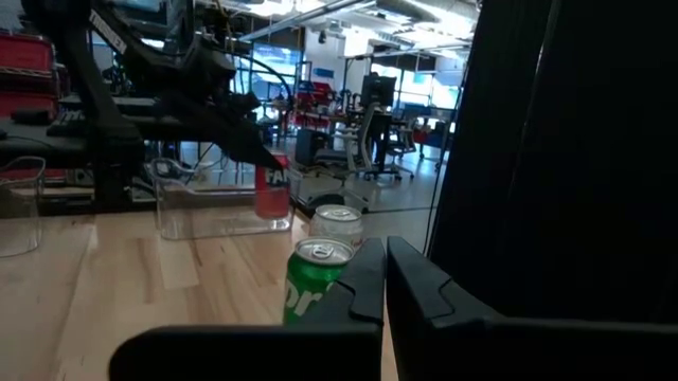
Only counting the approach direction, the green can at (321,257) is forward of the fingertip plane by 15.7 centimetres.
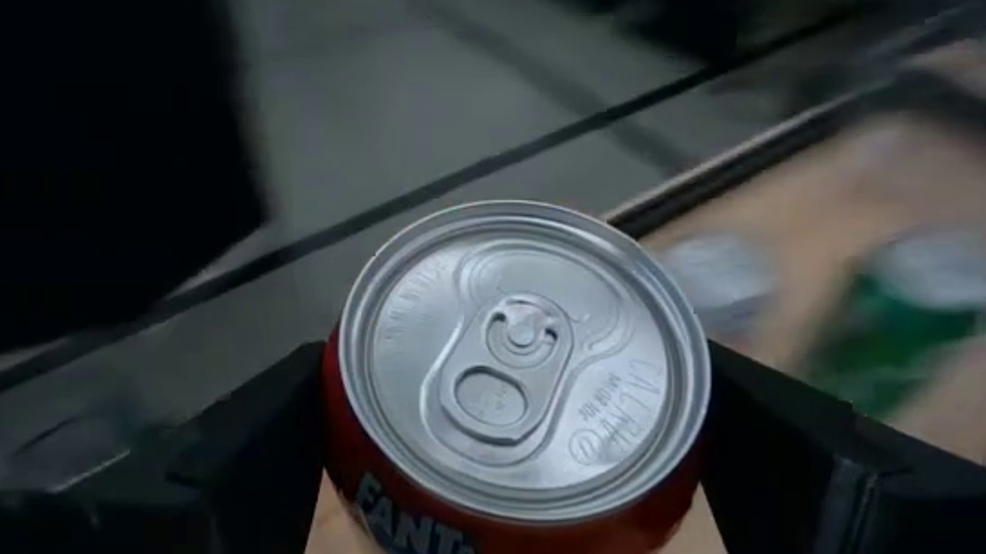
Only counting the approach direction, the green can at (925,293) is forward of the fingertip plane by 16.3 centimetres.
